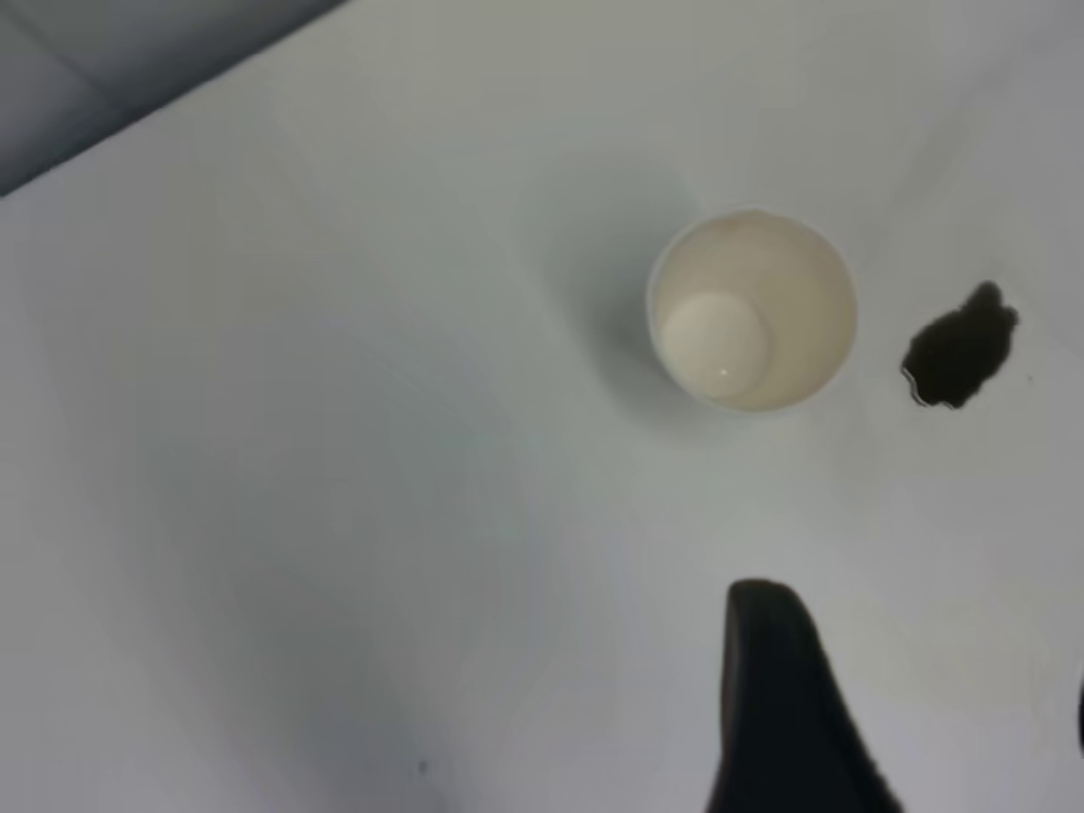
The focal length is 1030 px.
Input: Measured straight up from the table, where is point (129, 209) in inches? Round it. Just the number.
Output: 0
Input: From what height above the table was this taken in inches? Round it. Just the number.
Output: 21
